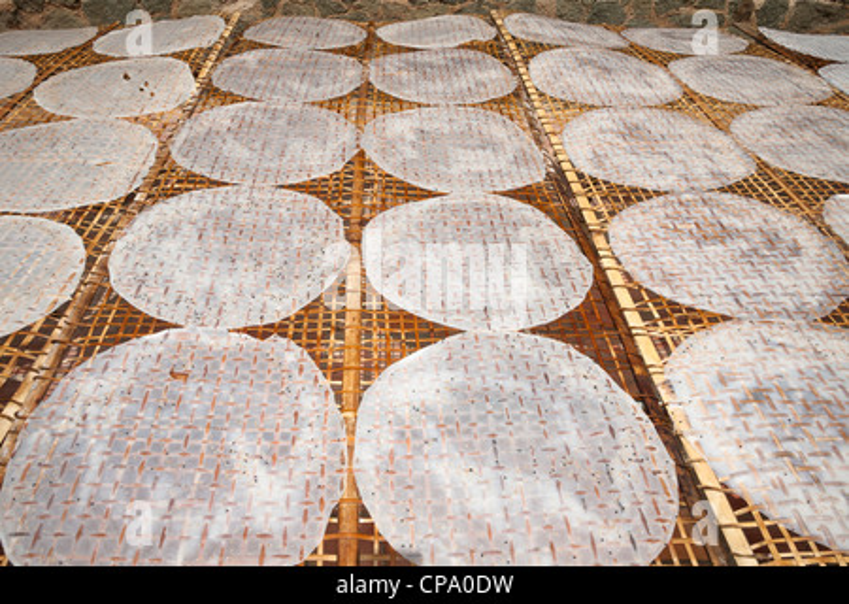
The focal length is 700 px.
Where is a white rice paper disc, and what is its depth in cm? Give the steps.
Location: (510, 457)
Edges: (359, 423), (676, 495)
Apparent size = √((676 − 359)² + (495 − 423)²) = 325 px
Actual size ≈ 49.0 cm
Distance from the camera = focal length × actual size ÷ apparent size = 700 × 49.0 ÷ 325 = 105.5 cm
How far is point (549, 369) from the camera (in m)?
1.193
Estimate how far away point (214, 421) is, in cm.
108.3
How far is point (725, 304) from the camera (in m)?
1.324
